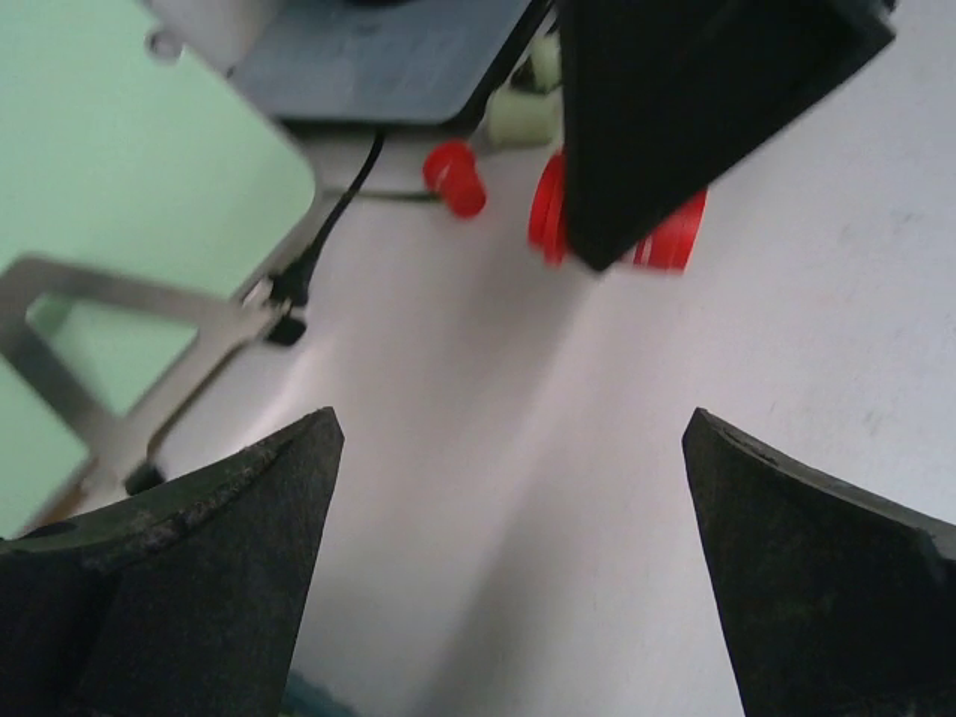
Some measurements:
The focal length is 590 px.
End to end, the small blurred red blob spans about 2.0 inches.
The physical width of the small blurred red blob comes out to 1.3 inches.
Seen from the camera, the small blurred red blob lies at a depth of 14.4 inches.
